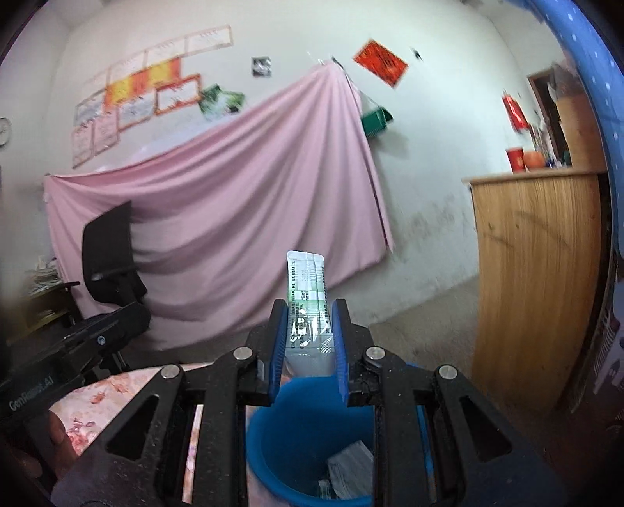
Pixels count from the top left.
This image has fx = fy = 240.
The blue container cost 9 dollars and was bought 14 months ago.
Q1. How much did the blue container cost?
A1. 9 dollars

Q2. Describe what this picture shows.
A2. A black gripper holds a small packet above a blue container in a room with a large pink cloth hanging on the wall and papers stuck above it.

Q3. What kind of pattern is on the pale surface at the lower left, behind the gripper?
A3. A floral pattern

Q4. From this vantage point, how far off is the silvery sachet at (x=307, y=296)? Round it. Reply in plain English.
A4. 0.13 m from the camera.

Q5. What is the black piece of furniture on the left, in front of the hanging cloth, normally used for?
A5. Sitting on

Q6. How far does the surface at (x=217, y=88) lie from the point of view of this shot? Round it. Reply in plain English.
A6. 1.02 m or so.

